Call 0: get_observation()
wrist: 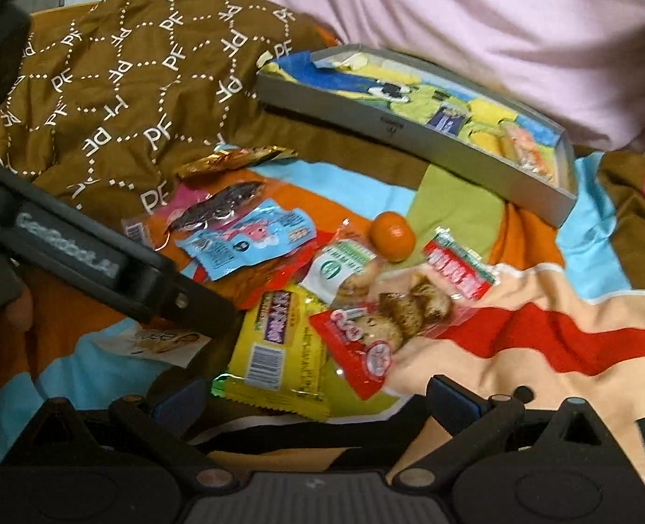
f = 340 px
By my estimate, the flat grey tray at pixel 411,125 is 283 mm from the camera.
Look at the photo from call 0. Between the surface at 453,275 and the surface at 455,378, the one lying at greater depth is the surface at 453,275.
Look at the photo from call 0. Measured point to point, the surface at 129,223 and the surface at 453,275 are 259 mm apart.
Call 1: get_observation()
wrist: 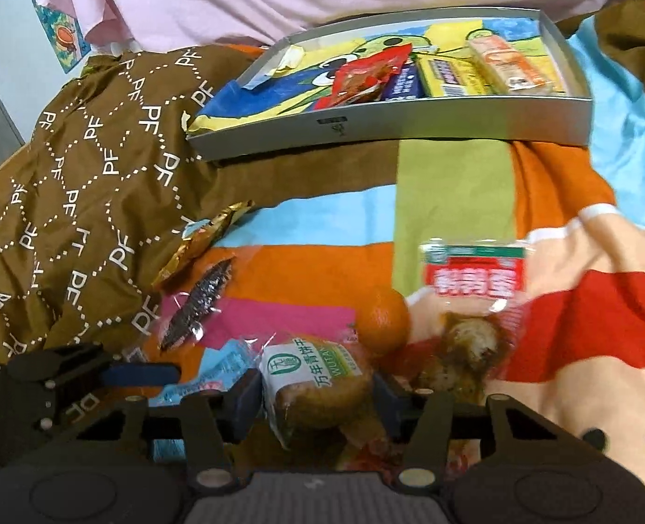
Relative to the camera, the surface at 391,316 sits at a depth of 176 mm.
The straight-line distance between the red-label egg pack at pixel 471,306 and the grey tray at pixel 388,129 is 134 mm.
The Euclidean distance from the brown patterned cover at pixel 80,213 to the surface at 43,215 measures 73 mm.
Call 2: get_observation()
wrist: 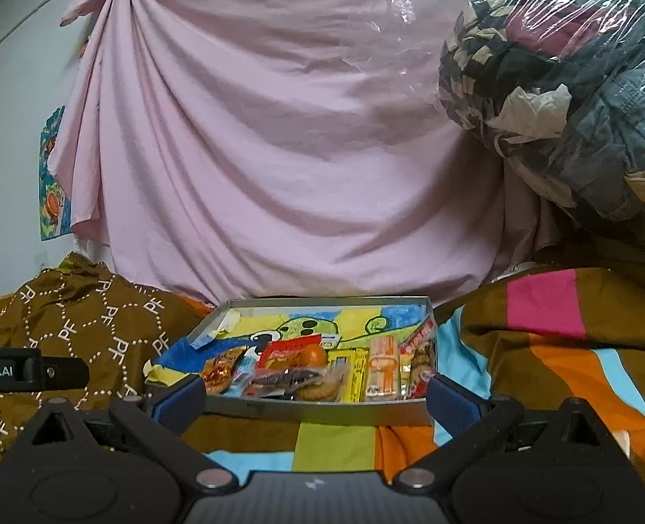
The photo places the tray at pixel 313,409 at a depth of 318 mm.
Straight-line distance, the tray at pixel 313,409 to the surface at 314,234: 317 mm.
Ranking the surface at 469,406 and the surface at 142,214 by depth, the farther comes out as the surface at 142,214.
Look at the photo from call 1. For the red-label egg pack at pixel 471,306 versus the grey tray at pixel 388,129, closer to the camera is the red-label egg pack.
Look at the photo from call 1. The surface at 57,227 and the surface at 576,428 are 475 mm apart.
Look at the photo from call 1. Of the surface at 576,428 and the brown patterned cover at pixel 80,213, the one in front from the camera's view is the surface at 576,428.
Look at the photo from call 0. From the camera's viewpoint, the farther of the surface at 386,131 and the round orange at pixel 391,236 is the surface at 386,131.
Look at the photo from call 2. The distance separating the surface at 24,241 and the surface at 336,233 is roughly 935 mm.
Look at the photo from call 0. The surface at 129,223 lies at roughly 250 mm from the camera.
